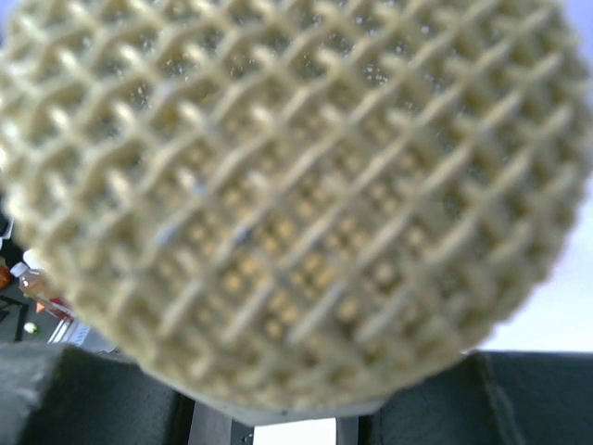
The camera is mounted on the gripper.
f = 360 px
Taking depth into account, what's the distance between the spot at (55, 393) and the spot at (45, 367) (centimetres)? About 0.3cm apart.
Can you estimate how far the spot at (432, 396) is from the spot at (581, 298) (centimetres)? I'd say 62.1cm.
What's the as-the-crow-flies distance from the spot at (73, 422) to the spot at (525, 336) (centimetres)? I'd say 59.1cm.
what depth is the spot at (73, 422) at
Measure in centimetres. Looks like 3.0cm.
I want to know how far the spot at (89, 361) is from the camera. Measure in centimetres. It's about 3.3cm away.
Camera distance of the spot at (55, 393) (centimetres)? The depth is 3.1cm.
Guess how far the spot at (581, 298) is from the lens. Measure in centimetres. I'd say 50.7cm.
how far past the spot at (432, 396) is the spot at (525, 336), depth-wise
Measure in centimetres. Just about 46.4cm.
